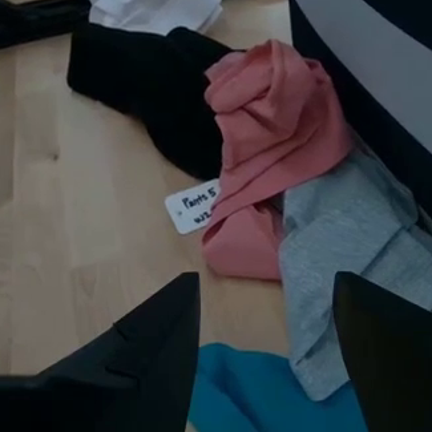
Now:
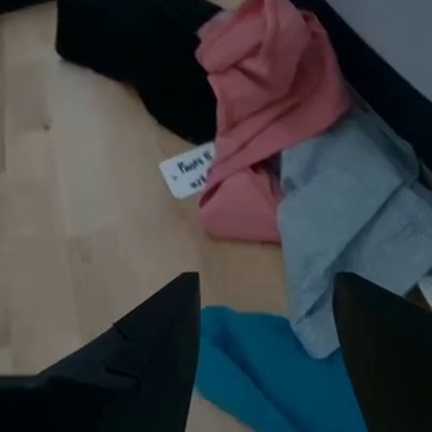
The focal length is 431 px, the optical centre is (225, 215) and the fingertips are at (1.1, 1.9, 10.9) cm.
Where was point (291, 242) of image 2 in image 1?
[292, 281]
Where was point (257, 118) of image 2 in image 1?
[261, 158]
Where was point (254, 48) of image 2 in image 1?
[261, 92]
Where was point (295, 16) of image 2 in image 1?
[301, 65]
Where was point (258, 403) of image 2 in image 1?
out of view
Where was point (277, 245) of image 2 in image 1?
[278, 283]
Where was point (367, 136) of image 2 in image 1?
[368, 179]
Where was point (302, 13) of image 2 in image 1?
[307, 61]
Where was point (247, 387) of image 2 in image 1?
[246, 428]
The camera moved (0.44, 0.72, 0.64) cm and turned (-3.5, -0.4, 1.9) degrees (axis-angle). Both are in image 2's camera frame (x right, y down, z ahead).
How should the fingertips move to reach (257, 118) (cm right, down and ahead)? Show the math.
Match in image 1: (261, 158)
Lens distortion: small, but the point shifts too little to triangulate reliably
Depth by eye ≈ 30.7 cm
Right of the camera = (x - centre x) × depth / focal length = (257 - 225) × 30.7 / 431 = 2.3 cm
Down from the camera = (y - centre y) × depth / focal length = (118 - 215) × 30.7 / 431 = -6.9 cm
From the fingertips = (right, down, depth) - fingertips = (2.3, -6.9, 30.7) - (1.1, 1.9, 10.9) = (1.2, -8.8, 19.8) cm
Between the fingers? no
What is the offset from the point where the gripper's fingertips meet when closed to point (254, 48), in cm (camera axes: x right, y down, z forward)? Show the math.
Match in image 1: (261, 92)
Lens distortion: small
Without the rotation = (261, 92) rotated by (3.5, 0.4, -1.9) degrees = (260, 62)
Parallax in y = 62 - 48 = 14 px
Pixels from centre = 62 - 215 = -153 px
Depth = (focal length × move down - pixels from centre × move ahead) / parallax = (431 × 0.72 - (-153) × 0.64) / 14 = (310.32 - (-97.92)) / 14 = 408.24 / 14 = 29.2 cm
Right of the camera = (x - centre x) × depth / focal length = (254 - 225) × 29.2 / 431 = 2.0 cm
Down from the camera = (y - centre y) × depth / focal length = (48 - 215) × 29.2 / 431 = -11.3 cm
From the fingertips = (right, down, depth) - fingertips = (2.0, -11.3, 29.2) - (1.1, 1.9, 10.9) = (0.9, -13.2, 18.3) cm
Between the fingers? no
